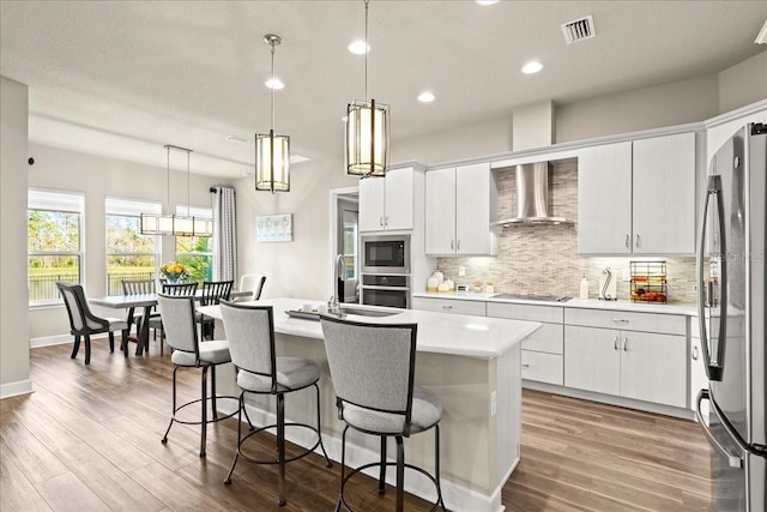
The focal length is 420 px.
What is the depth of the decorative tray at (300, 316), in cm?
280.9
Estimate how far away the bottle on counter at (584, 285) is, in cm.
414.5
